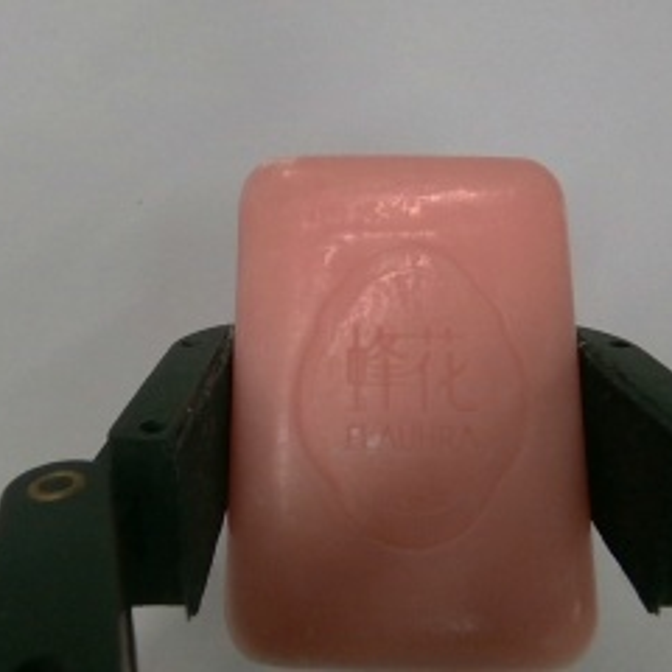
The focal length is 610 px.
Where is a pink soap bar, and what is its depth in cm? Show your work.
Pixel: (413, 553)
Edge pixels: (233, 413), (578, 413)
Size in the image = 578 − 233 = 345 px
Physical size ≈ 4.9 cm
Depth = focal length × physical size / size in the image = 610 × 4.9 / 345 = 8.7 cm
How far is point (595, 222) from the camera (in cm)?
14.9
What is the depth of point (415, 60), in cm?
15.9
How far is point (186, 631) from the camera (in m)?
0.116
